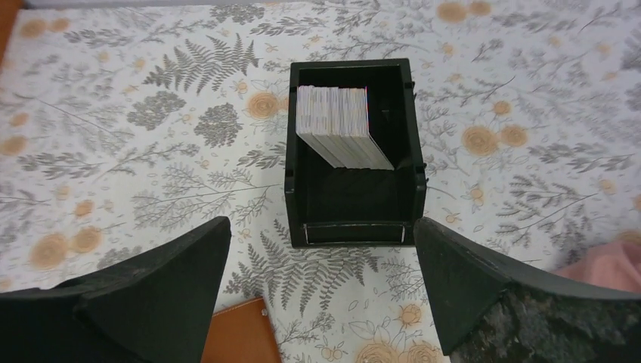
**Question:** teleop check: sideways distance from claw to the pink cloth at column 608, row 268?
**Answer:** 0.239 metres to the right.

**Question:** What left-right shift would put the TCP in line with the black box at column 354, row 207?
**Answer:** 0.034 metres to the right.

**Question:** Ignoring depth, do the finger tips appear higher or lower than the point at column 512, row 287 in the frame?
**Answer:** Higher.

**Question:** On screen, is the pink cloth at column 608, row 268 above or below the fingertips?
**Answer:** Below.

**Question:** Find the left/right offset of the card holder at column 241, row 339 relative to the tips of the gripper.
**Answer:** 0.075 metres to the left.

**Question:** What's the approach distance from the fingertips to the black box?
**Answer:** Roughly 0.126 metres.

